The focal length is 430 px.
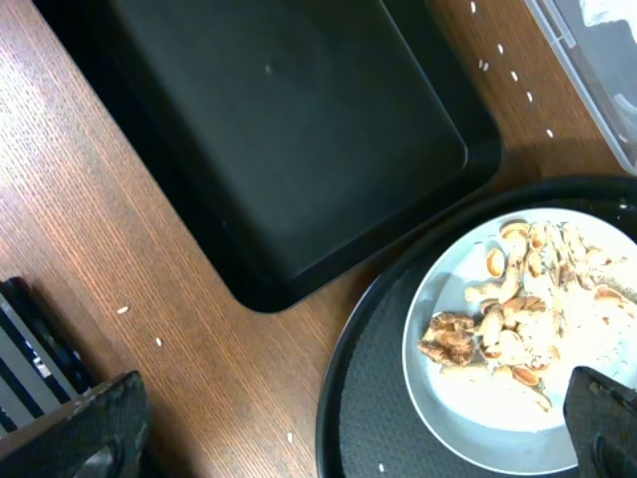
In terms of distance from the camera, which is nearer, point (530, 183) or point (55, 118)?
point (530, 183)

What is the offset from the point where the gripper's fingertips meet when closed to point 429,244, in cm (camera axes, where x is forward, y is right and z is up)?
(19.2, 6.7, 3.0)

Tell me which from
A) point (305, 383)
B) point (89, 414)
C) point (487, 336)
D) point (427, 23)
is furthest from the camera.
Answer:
point (305, 383)

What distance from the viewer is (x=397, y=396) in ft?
0.999

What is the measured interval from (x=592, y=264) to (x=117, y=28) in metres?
0.352

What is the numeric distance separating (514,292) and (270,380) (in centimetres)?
18.2

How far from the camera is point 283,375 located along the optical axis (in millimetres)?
311

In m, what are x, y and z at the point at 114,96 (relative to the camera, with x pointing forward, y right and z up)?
(0.283, -0.127, 0.090)

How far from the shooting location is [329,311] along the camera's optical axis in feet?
0.998

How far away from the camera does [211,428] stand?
12.50 inches

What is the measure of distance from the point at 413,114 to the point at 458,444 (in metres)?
0.230

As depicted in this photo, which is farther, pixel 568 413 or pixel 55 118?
pixel 55 118

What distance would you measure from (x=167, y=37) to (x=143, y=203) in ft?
0.358

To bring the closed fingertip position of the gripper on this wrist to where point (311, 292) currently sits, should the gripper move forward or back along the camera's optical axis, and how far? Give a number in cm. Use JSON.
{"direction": "forward", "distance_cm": 18.4}

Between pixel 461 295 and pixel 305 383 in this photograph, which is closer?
pixel 461 295

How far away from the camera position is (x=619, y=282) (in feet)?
0.909

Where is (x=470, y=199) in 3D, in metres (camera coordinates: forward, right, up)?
(0.290, 0.105, 0.027)

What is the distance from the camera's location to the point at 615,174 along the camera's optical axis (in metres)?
0.283

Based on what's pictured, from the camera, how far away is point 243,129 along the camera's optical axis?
0.957ft

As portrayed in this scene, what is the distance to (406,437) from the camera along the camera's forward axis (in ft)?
1.009

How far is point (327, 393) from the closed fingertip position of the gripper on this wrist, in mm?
212

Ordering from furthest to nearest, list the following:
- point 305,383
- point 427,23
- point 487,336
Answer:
point 305,383
point 487,336
point 427,23

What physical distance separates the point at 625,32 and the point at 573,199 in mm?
107

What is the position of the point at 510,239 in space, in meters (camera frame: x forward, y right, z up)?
(0.279, 0.130, 0.000)

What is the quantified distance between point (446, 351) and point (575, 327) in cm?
9.2

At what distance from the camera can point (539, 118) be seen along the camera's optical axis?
11.12 inches

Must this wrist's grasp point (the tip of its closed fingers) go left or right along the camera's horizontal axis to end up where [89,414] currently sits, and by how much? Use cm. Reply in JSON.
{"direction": "left", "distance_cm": 4.8}
